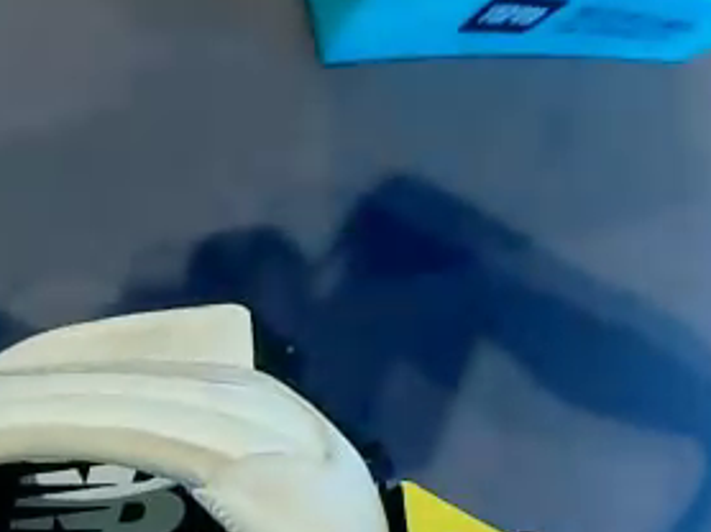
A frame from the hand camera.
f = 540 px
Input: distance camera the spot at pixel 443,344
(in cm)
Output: 34.6 centimeters
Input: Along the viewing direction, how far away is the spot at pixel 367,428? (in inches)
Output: 12.9 inches
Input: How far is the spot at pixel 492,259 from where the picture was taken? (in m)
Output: 0.360 meters
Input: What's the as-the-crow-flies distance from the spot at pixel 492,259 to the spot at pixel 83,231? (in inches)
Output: 10.4 inches
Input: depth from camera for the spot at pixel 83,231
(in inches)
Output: 11.2 inches
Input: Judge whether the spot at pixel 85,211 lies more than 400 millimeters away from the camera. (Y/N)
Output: N
